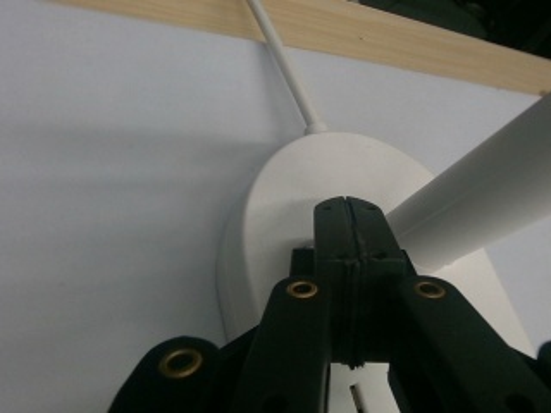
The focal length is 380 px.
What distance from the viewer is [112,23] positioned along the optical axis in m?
0.161

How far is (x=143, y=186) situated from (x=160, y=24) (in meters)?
0.083

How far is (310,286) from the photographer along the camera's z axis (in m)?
0.071

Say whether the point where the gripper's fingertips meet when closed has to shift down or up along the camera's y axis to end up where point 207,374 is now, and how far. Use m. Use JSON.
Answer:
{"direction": "down", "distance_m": 0.017}

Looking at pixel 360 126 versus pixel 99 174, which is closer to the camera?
pixel 99 174

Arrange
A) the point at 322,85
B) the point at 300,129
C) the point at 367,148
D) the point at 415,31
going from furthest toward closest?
the point at 415,31 > the point at 322,85 > the point at 300,129 > the point at 367,148

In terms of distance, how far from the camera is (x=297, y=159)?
12.4 centimetres

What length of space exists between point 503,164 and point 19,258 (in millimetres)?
126

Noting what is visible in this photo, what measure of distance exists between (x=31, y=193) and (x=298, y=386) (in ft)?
0.350

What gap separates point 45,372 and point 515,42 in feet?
5.619

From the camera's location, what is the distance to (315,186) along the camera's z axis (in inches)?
4.78

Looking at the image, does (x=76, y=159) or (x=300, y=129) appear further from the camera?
(x=300, y=129)

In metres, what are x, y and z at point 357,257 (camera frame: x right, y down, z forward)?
(0.017, 0.010, 0.075)

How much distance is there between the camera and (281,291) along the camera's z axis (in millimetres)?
70

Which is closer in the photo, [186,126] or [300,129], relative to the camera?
[186,126]

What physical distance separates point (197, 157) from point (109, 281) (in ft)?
0.180

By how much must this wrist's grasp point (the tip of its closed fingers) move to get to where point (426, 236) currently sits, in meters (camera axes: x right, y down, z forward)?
(0.018, 0.000, -0.020)

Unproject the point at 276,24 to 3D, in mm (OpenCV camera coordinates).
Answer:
(1, -118, 243)

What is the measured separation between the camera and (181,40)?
0.562 feet

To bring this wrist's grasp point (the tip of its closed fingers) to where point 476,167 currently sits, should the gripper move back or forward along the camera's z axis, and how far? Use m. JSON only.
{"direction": "back", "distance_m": 0.033}

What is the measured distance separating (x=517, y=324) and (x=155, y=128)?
0.497ft

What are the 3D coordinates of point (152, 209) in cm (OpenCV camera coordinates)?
(-4.1, 0.1, 13.1)

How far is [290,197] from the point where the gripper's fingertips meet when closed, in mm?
19

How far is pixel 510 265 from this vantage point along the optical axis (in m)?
0.188

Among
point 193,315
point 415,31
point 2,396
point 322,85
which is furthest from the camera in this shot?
point 415,31

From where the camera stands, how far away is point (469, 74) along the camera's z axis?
1.051 ft

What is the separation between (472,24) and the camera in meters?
2.125
